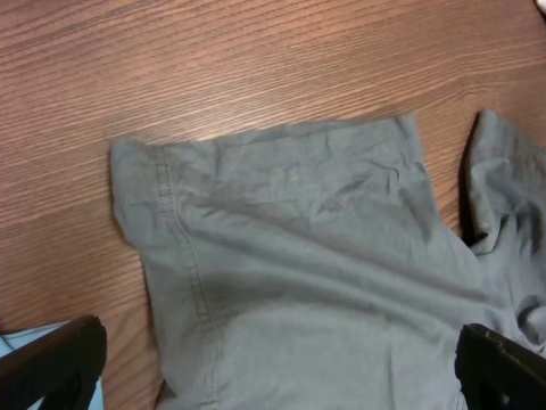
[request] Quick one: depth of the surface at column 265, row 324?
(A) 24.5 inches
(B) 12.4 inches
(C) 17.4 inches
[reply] B
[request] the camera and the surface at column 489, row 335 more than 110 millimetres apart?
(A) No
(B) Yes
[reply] A
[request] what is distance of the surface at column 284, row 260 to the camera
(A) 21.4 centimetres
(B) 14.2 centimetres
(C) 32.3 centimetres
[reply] C
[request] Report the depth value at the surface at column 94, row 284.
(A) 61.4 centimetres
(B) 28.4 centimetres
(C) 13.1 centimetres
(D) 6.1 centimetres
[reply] B
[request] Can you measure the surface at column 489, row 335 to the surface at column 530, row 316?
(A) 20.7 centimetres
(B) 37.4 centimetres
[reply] B
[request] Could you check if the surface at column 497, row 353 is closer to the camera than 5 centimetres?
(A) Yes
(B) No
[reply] B
